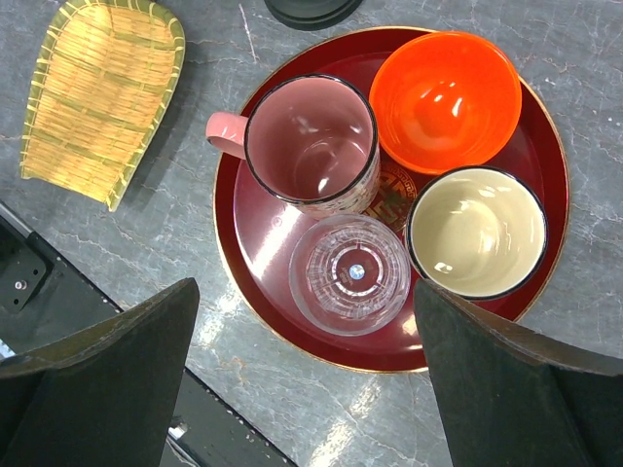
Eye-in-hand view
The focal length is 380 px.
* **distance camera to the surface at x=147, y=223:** 16 in
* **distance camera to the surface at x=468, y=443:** 4 in
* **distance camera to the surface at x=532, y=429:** 3 in
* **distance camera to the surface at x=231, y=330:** 15 in
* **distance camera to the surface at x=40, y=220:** 17 in
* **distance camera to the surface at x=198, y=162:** 15 in
